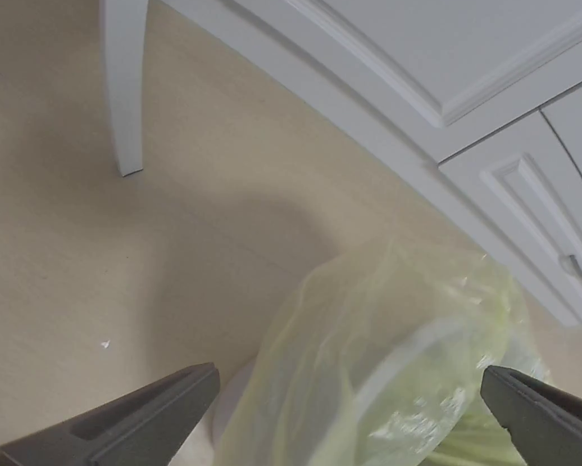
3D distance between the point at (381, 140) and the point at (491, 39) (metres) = 0.23
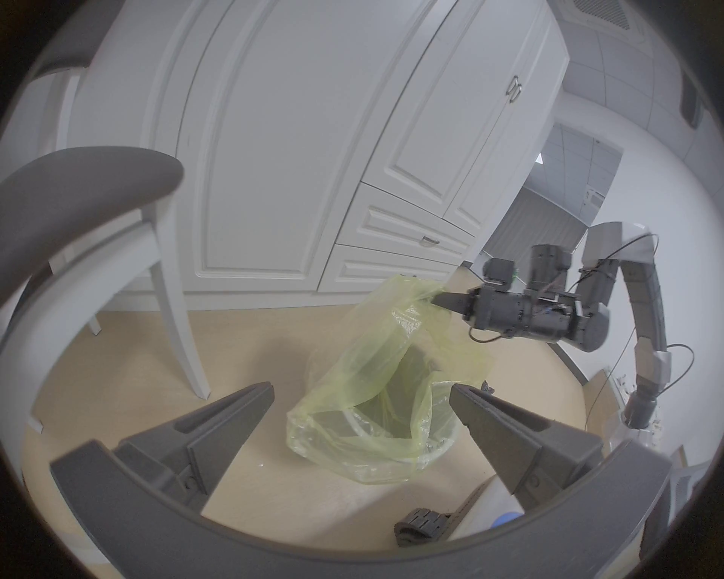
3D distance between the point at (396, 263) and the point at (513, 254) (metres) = 6.62
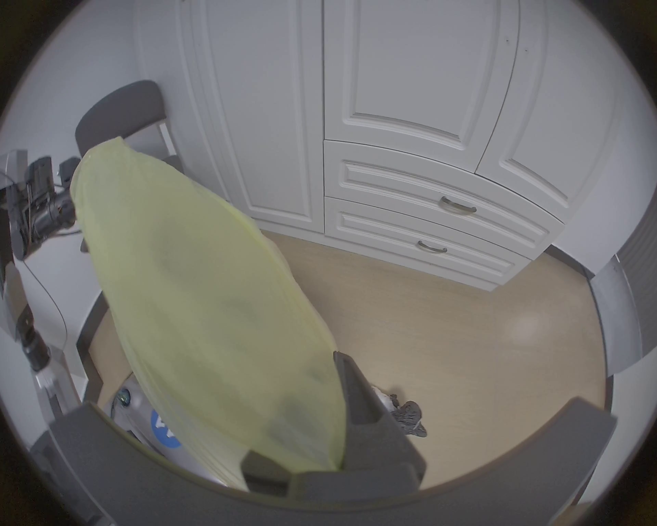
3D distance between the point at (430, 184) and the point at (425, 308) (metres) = 0.44
